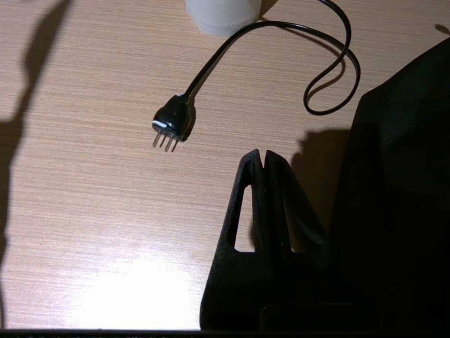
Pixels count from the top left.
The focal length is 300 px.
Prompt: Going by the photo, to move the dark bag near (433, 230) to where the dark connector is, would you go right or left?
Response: left

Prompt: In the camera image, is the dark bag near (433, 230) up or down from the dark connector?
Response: down

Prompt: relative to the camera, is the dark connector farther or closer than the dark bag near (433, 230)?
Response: farther

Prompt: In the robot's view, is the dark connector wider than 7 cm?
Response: No

